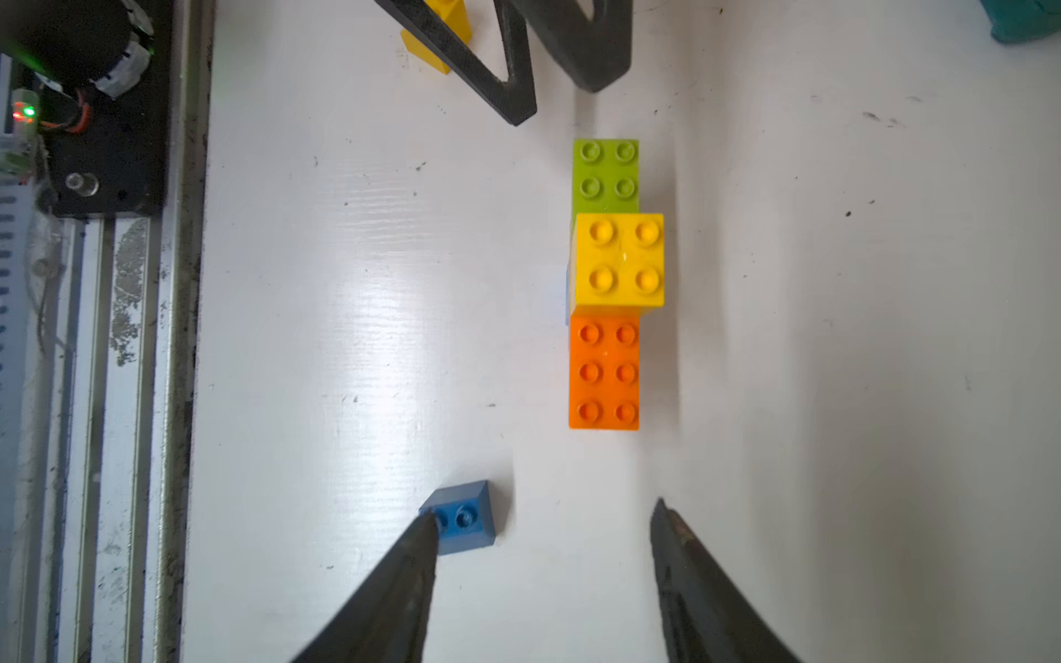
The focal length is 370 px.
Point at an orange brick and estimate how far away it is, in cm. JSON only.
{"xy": [605, 337], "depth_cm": 16.9}
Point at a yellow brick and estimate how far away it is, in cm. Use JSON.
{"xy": [616, 242], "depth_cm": 13.5}
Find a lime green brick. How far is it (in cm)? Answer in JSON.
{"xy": [605, 185], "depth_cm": 17.9}
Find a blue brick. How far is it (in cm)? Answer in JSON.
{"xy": [458, 505], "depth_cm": 19.6}
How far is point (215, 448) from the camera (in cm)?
22.5
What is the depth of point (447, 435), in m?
0.225
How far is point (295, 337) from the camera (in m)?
0.229
